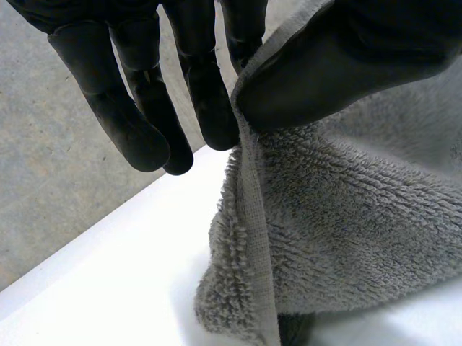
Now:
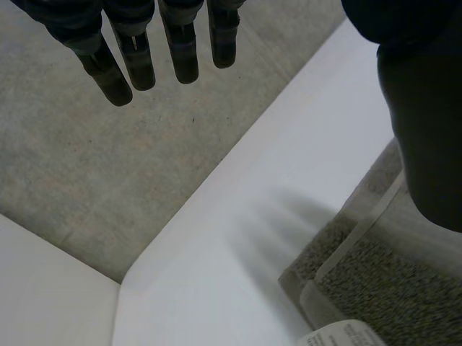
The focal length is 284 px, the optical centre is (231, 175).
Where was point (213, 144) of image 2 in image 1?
[119, 184]
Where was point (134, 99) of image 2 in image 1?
[44, 124]
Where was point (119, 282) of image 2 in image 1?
out of view
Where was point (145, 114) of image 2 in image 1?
[53, 141]
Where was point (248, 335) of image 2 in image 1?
out of view
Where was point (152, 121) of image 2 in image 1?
[59, 150]
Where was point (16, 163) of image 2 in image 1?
out of view
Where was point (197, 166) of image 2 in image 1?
[98, 203]
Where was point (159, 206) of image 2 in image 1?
[45, 237]
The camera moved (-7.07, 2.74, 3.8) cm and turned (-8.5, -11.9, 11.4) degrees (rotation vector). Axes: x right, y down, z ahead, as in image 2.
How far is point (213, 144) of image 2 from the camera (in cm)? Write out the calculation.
Match in image 1: (119, 184)
Lens distortion: small
Corrected for the turn = (119, 184) rotated by (8.5, 11.9, -11.4) degrees = (182, 158)
Disparity in x = 182 - 213 = -31 px
Pixels from centre = 182 - 231 = -49 px
Depth = (focal length × move right - pixels from centre × move ahead) / disparity = (284 × (-7.07) - (-49) × 3.8) / (-31) = (-2007.88 - (-186.2)) / (-31) = -1821.68 / (-31) = 58.8 cm
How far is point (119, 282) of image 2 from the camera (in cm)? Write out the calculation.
Match in image 1: out of view, so can't triangulate
Depth by eye ≈ 59.4 cm
